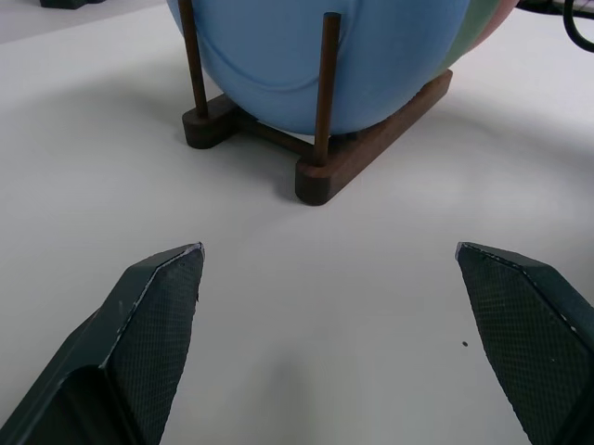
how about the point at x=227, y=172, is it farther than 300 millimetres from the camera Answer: no
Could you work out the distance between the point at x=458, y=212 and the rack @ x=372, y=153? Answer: 67 millimetres
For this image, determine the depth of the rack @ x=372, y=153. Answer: 244 millimetres
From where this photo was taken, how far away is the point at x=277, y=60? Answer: 196 millimetres
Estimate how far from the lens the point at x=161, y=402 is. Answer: 71 millimetres
